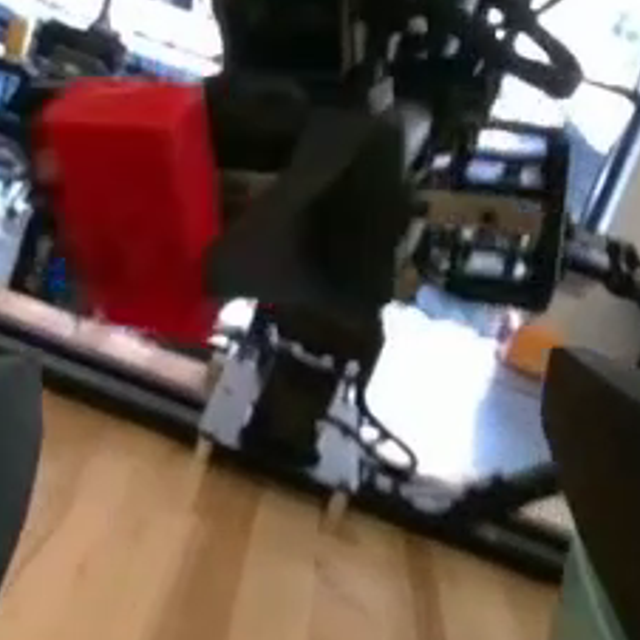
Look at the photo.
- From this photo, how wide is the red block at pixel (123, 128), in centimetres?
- 3.9 cm
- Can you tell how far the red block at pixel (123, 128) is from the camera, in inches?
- 7.8 in
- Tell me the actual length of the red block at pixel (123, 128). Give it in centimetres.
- 5.8 cm
